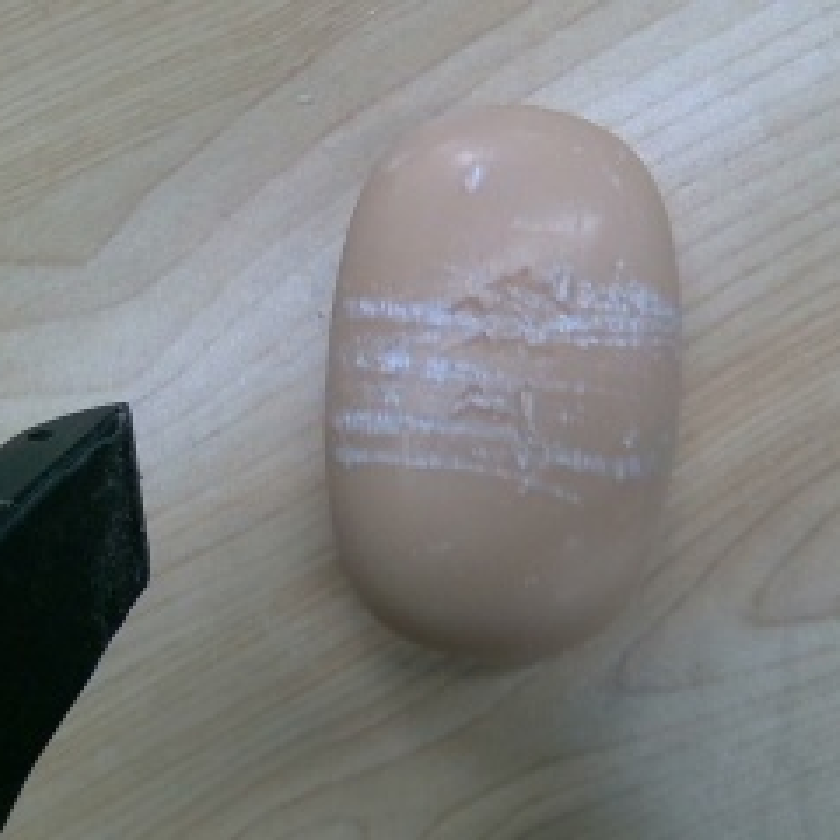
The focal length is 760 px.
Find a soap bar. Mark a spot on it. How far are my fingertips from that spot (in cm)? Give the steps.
Where the fingertips would meet: pixel (498, 433), depth ≈ 11.2 cm
Soap bar: pixel (505, 302), depth ≈ 11.8 cm
Ahead = object depth - fingertip depth = 11.8 - 11.2 = 0.6 cm
Right of the fingertips ≈ 0.2 cm
Down from the fingertips ≈ -2.0 cm
Straight-line distance = sqrt(ahead^2 + right^2 + down^2) = sqrt(0.6^2 + 0.2^2 + (-2.0)^2) = 2.1 cm
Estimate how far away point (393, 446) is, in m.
0.117
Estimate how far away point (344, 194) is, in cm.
14.5
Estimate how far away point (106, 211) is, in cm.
14.6
